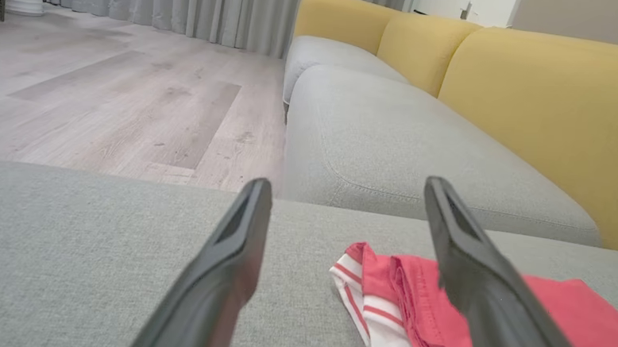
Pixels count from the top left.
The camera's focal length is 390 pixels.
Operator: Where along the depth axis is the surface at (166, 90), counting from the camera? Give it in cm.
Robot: approx. 191.6 centimetres
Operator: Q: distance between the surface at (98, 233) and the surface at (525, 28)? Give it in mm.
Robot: approx. 1871 millimetres
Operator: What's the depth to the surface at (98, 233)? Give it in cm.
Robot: approx. 30.6 centimetres
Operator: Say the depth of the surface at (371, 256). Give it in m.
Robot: approx. 0.275 metres
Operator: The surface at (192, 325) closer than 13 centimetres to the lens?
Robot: yes
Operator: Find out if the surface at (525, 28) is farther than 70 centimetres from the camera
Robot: yes
